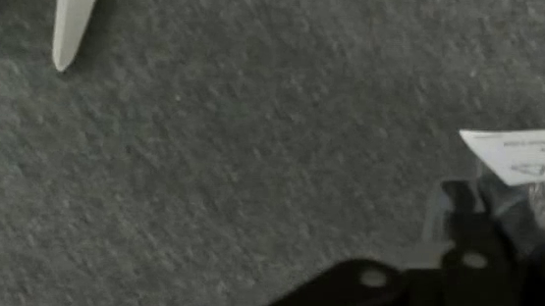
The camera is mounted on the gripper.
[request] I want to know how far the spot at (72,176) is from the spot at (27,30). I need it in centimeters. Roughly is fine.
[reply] 4 centimeters
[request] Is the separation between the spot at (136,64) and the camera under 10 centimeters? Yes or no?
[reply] No
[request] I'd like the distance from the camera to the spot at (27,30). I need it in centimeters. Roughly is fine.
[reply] 20 centimeters
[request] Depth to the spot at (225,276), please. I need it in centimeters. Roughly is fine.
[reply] 22 centimeters
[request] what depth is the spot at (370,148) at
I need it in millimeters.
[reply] 210 millimeters
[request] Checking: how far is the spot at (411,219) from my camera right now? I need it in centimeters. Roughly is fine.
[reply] 21 centimeters
